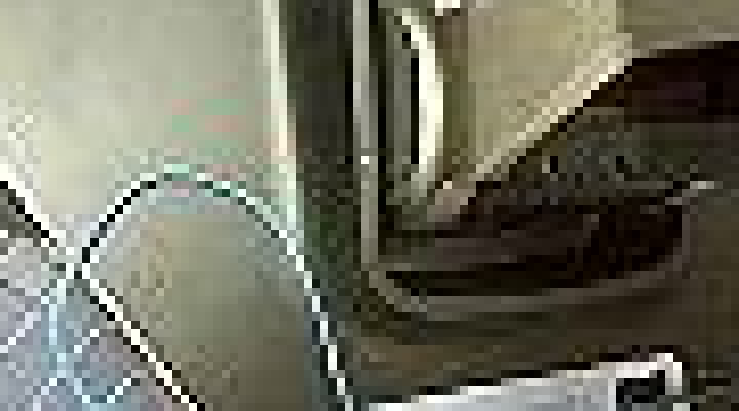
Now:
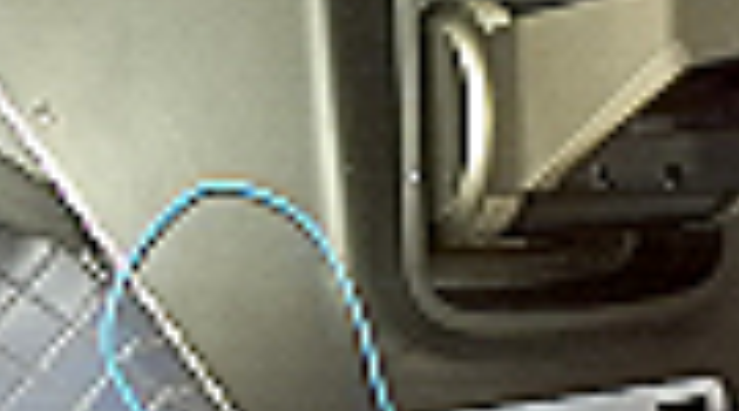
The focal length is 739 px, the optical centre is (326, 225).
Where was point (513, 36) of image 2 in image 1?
[464, 21]
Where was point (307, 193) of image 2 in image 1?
[260, 177]
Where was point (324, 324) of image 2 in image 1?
[282, 315]
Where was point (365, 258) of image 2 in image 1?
[322, 244]
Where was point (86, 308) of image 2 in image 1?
[51, 290]
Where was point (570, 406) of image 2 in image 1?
[528, 387]
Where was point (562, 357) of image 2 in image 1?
[520, 339]
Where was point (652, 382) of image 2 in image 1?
[610, 360]
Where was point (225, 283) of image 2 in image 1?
[178, 273]
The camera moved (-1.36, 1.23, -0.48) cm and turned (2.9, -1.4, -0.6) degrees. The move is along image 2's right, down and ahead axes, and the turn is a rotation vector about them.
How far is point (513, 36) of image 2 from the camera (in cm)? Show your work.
Same point in image 1: (464, 21)
Lens distortion: small
Without the rotation = (464, 21) rotated by (-2.9, 1.4, 0.6) degrees = (483, 61)
Disparity in x = 483 - 513 = -30 px
Pixels from centre = 483 - 326 = 157 px
Depth = (focal length × move right - pixels from centre × move ahead) / disparity = (739 × (-1.36) - 157 × (-0.48)) / (-30) = (-1005.04 - (-75.36)) / (-30) = -929.68 / (-30) = 31.0 cm
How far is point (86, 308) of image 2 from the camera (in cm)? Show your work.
Same point in image 1: (51, 290)
Lens distortion: small
Without the rotation = (51, 290) rotated by (-2.9, 1.4, 0.6) degrees = (69, 324)
Disparity in x = 69 - 86 = -17 px
Pixels from centre = 69 - 326 = -257 px
Depth = (focal length × move right - pixels from centre × move ahead) / disparity = (739 × (-1.36) - (-257) × (-0.48)) / (-17) = (-1005.04 - 123.36) / (-17) = -1128.4 / (-17) = 66.4 cm
